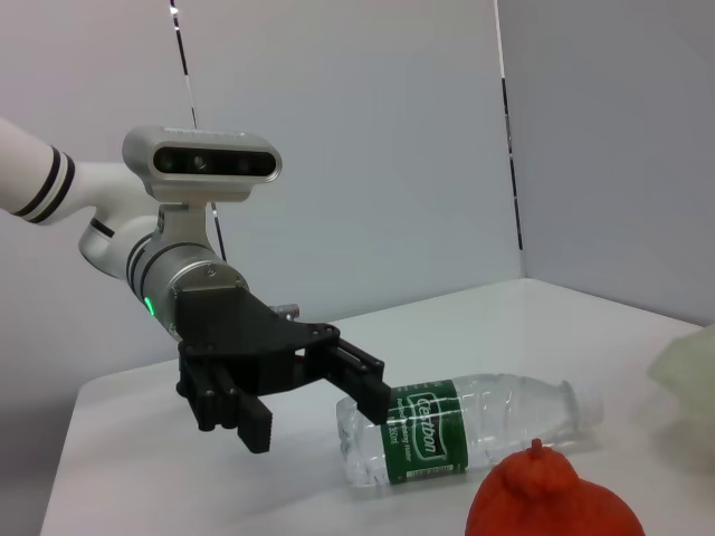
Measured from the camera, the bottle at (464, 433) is 0.441 metres away.
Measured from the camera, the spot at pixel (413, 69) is 0.874 metres away.
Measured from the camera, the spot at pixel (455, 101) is 0.894 metres away.
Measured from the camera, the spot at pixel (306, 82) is 0.846 metres away.
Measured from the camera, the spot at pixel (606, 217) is 0.768 metres away.
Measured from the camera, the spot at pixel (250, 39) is 0.821 metres away.
